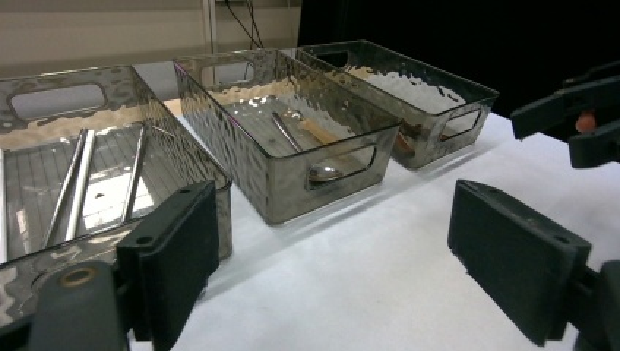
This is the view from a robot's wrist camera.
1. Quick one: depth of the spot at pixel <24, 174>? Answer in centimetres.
31.0 centimeters
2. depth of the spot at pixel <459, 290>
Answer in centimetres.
25.5 centimeters
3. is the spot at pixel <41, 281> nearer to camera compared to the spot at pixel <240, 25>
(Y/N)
Y
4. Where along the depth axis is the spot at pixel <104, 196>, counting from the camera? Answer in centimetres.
29.6 centimeters
